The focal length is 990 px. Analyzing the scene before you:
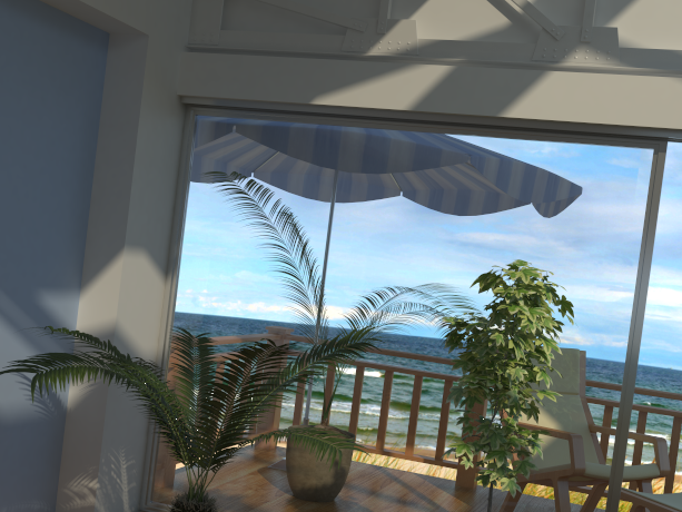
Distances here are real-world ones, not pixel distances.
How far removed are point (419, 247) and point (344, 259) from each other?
36cm

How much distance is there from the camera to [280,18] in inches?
181

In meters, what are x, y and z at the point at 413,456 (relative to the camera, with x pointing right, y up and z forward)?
(0.32, -0.89, 4.32)

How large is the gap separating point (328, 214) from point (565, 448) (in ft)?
4.80

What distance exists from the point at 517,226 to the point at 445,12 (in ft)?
3.24

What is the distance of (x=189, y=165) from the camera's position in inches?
187

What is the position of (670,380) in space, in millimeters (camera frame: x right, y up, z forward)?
(3394, -1280, 10144)

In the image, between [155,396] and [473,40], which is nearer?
[155,396]

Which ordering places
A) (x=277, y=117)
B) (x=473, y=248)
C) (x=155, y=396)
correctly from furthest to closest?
(x=277, y=117) > (x=473, y=248) > (x=155, y=396)

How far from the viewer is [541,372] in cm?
351

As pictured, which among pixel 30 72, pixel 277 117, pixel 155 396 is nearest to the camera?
pixel 155 396

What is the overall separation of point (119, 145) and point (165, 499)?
1700 millimetres

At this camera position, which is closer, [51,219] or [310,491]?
[51,219]

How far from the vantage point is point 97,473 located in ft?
14.3

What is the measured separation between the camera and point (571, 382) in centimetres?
412

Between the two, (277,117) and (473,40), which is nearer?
(473,40)

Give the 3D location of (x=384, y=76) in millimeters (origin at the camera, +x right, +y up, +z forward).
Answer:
(188, 779, 4321)

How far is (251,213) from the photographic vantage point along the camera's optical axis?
15.2 feet

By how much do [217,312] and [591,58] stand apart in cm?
202

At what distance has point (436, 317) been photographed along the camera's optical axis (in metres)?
4.32

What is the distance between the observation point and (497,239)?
4251 millimetres

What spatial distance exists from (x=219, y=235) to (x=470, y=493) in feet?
5.44

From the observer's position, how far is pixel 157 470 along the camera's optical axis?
15.5ft
